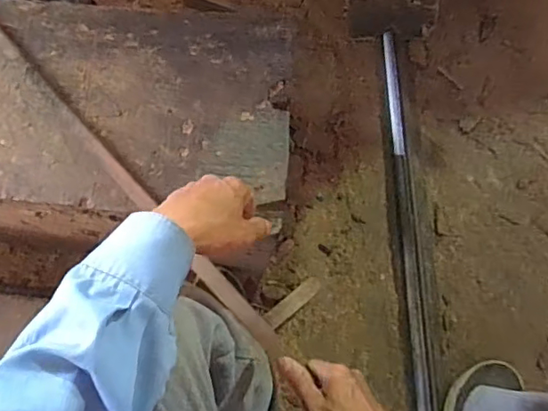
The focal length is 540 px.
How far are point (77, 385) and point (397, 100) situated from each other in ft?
2.685

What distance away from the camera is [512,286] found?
0.947 m

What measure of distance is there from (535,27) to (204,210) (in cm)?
98.3

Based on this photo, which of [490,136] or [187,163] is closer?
[187,163]

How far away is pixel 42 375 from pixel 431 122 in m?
0.875

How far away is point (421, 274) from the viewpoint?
2.969 ft

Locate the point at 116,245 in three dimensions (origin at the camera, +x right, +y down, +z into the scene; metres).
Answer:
(-0.121, 0.030, 0.405)

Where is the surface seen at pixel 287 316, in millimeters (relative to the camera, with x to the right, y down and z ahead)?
(19, 174, 890)

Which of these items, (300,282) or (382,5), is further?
(382,5)

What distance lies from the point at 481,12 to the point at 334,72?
351 mm

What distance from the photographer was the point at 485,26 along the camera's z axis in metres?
1.128

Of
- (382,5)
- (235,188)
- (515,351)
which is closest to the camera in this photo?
(235,188)

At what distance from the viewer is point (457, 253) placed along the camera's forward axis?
0.958 m

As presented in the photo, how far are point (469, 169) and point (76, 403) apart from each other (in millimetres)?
856

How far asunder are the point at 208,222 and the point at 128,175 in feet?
0.926

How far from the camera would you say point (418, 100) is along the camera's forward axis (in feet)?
3.456

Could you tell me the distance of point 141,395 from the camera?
14.58 inches

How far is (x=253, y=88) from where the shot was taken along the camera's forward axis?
719 millimetres

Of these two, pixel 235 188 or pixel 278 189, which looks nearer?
pixel 235 188

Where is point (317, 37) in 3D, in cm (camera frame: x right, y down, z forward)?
(8.6, -33.9, 107.2)

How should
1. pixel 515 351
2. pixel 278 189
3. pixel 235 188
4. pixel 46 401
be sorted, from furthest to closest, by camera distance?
pixel 515 351 → pixel 278 189 → pixel 235 188 → pixel 46 401

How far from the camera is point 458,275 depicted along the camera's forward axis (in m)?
0.943

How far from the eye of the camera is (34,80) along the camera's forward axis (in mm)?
696
